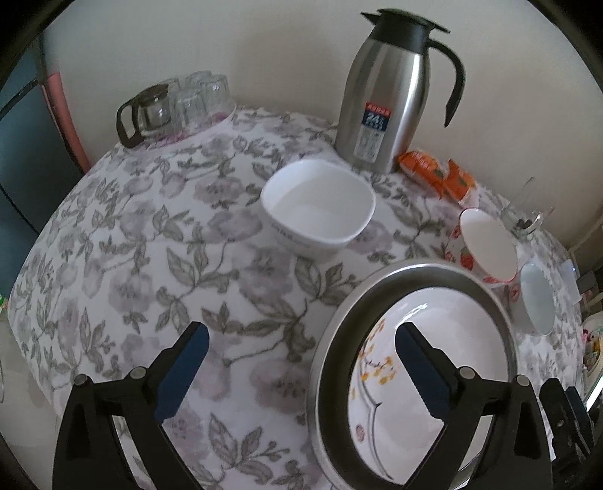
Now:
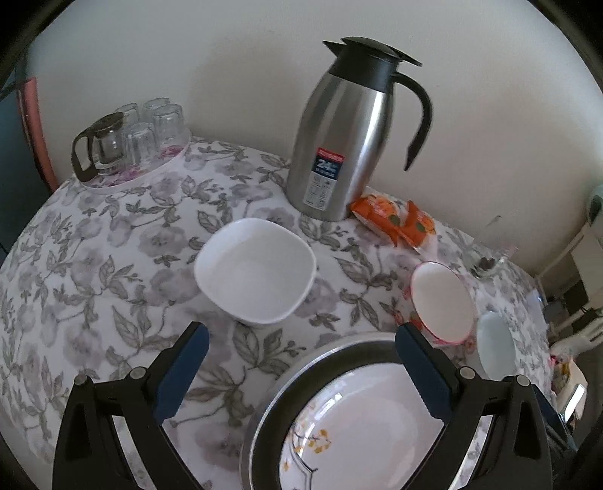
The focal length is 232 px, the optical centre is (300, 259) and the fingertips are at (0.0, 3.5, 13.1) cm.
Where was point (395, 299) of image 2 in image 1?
[444, 244]
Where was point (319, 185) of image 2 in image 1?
[369, 137]
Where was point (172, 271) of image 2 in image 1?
[230, 213]
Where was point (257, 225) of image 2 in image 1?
[317, 166]
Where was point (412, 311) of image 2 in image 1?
[463, 247]
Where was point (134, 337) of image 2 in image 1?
[189, 276]
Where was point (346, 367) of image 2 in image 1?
[412, 287]
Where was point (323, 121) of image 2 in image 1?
[368, 79]
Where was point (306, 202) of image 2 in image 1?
[357, 154]
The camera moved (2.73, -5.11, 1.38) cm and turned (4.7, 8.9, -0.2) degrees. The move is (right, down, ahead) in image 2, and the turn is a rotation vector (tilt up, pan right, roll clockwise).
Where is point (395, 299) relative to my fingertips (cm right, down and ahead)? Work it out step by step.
In image 1: (444, 244)
Lens distortion: too large to triangulate
Estimated depth: about 30.1 cm
Right of the camera: about 13.3 cm
Down from the camera: about 5.6 cm
From the fingertips = (right, down, depth) - fingertips = (13.3, 5.6, 30.1) - (0.0, 3.5, 13.1) = (13.3, 2.1, 17.0) cm
If I closed now, would that point be between the fingertips? no
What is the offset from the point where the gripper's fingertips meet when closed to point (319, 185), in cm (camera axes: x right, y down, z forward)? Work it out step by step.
In image 1: (369, 137)
Lens distortion: too large to triangulate
Estimated depth: about 31.0 cm
Right of the camera: about 2.6 cm
Down from the camera: about -10.3 cm
From the fingertips = (right, down, depth) - fingertips = (2.6, -10.3, 31.0) - (0.0, 3.5, 13.1) = (2.6, -13.8, 17.9) cm
If I closed now, would that point be between the fingertips? no
